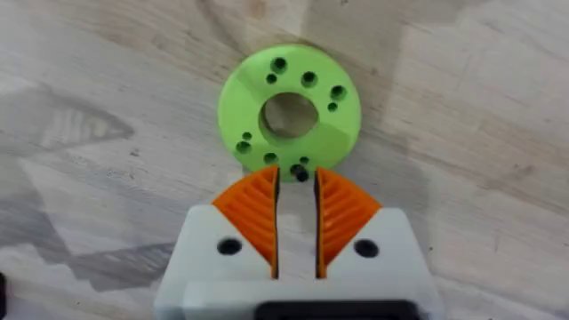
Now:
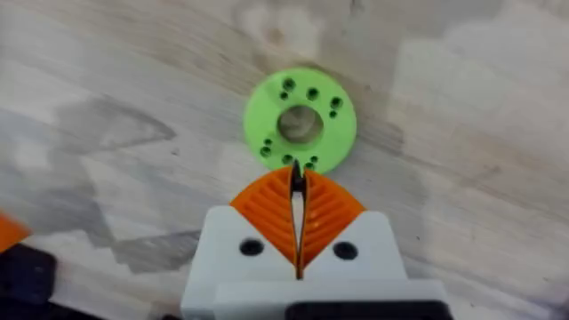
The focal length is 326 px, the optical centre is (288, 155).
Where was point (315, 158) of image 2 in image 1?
[305, 159]
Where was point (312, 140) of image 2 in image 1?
[303, 137]
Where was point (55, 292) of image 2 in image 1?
[9, 311]
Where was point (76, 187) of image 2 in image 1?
[17, 195]
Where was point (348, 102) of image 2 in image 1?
[353, 90]
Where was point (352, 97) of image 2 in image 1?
[356, 83]
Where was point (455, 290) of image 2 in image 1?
[470, 304]
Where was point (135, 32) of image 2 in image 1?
out of view
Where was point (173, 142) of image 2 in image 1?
[132, 141]
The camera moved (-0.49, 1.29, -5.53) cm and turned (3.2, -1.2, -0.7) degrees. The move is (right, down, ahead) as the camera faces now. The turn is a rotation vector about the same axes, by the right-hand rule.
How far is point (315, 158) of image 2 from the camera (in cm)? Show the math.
Match in image 1: (305, 159)
Lens distortion: small
Corrected for the turn = (305, 159) rotated by (-3.2, 1.2, 0.7) degrees = (312, 178)
Parallax in y = 178 - 158 = 20 px
Pixels from centre = 178 - 155 = 23 px
Depth = (focal length * move down - pixels from centre * move ahead) / parallax = (326 * 1.29 - 23 * (-5.53)) / 20 = (420.54 - (-127.19)) / 20 = 547.73 / 20 = 27.4 cm
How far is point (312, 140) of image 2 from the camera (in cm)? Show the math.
Match in image 1: (303, 137)
Lens distortion: small
Corrected for the turn = (303, 137) rotated by (-3.2, 1.2, 0.7) degrees = (310, 155)
Parallax in y = 155 - 140 = 15 px
Pixels from centre = 155 - 155 = 0 px
Depth = (focal length * move down - pixels from centre * move ahead) / parallax = (326 * 1.29 - 0 * (-5.53)) / 15 = (420.54 - 0) / 15 = 420.54 / 15 = 28.0 cm
